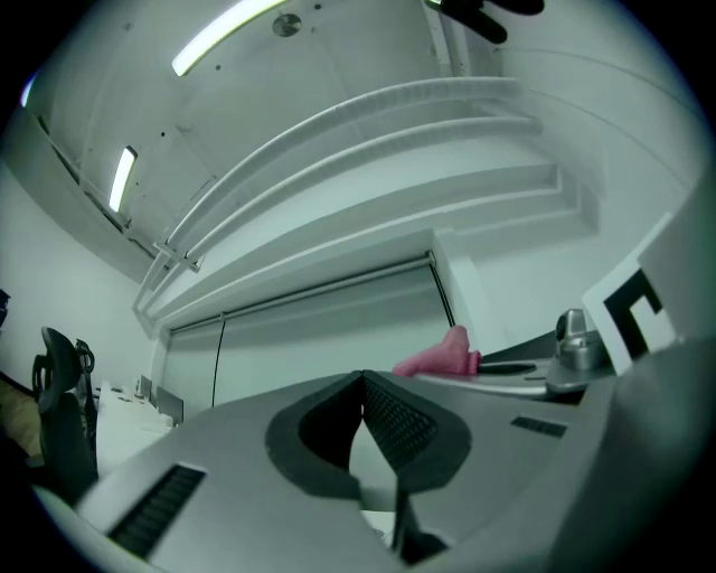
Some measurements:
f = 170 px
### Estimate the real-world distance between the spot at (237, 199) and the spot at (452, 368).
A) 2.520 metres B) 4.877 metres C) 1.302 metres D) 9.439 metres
A

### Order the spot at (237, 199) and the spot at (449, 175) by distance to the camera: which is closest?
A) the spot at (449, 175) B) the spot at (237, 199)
A

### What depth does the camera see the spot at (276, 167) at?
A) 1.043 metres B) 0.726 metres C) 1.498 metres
C

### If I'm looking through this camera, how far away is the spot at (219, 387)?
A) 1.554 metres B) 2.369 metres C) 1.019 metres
C

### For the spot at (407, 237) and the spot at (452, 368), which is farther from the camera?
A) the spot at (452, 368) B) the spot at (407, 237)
B

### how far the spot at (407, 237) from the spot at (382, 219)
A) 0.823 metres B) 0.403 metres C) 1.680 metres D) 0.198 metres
D

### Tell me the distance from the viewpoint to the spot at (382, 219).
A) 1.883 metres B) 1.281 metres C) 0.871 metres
C

